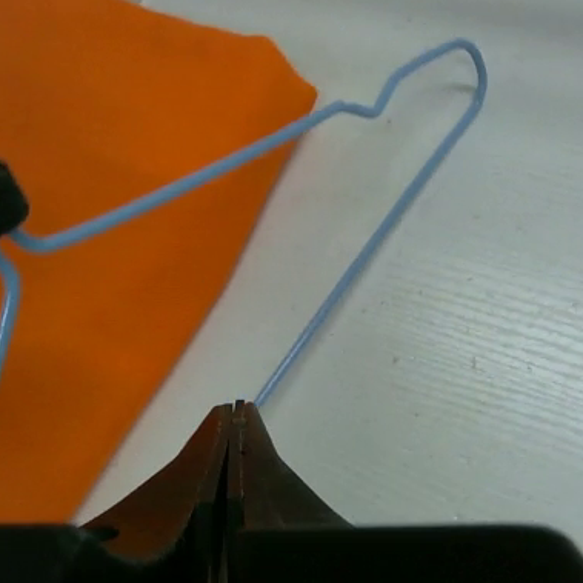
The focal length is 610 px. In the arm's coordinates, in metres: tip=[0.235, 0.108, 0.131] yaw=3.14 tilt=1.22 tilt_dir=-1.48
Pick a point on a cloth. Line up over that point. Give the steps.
Cloth: at (105, 97)
Going straight down, the gripper lands at: (310, 468)
Gap right in the picture ≈ -0.087 m
Gap up in the picture ≈ 0.176 m
Picture right, in the arm's axes = (cos(yaw), sin(yaw)) = (cos(3.14), sin(3.14)) = (-1.000, 0.002)
Picture up, in the arm's axes = (-sin(yaw), cos(yaw)) = (-0.002, -1.000)
Move = gap right × picture right + gap up × picture up = -0.087 × (-1.000, 0.002) + 0.176 × (-0.002, -1.000) = (0.087, -0.176) m
Target = tip + move = (0.235, 0.108) + (0.087, -0.176) = (0.322, -0.068) m
Distance to move = √(0.087² + (-0.176)²) = 0.196 m
Lined up already (within 0.02 m)? 0.196 ≥ 0.02, so no
